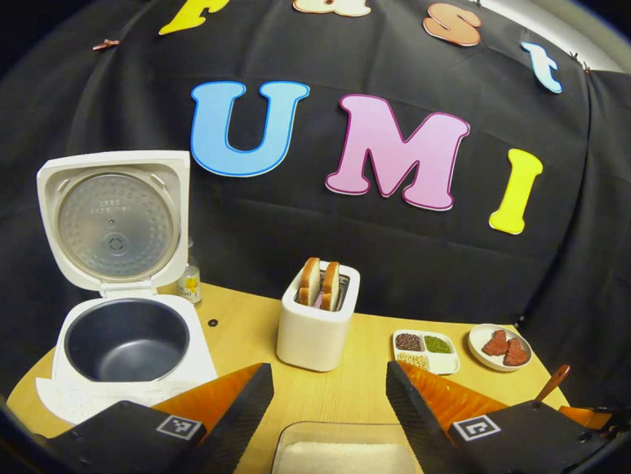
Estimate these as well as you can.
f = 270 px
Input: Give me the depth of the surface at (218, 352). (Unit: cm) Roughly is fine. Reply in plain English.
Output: Its depth is about 46 centimetres.
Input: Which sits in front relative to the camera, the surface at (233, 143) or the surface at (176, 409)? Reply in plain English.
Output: Pretty sure it's the surface at (176, 409).
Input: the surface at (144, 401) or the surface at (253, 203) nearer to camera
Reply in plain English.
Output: It looks like the surface at (144, 401) is nearer.
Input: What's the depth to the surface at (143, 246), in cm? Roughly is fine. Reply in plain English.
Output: About 35 centimetres.
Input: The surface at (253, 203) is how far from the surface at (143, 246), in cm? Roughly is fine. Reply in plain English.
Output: That's roughly 36 centimetres.
